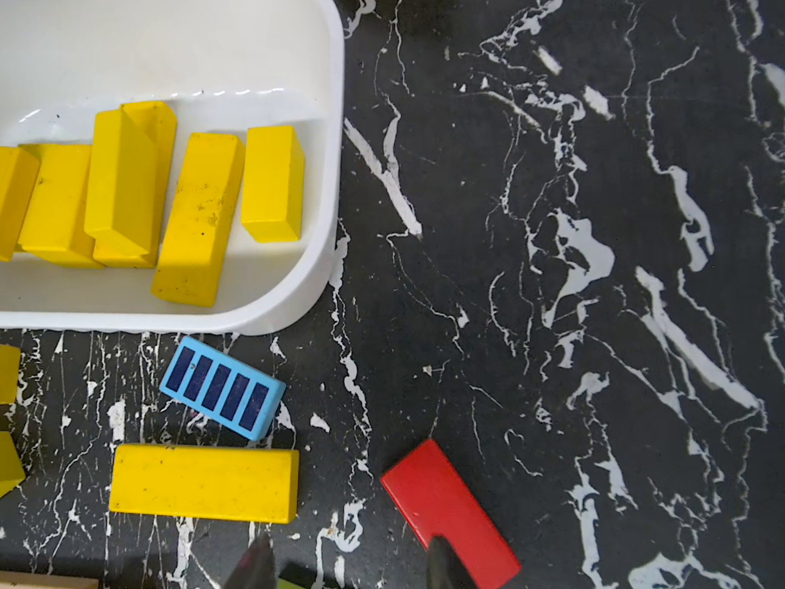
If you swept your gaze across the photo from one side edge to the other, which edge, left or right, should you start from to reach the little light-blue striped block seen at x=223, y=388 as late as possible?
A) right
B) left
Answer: A)
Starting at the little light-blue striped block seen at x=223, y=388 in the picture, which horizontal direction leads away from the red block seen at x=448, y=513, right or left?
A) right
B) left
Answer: B)
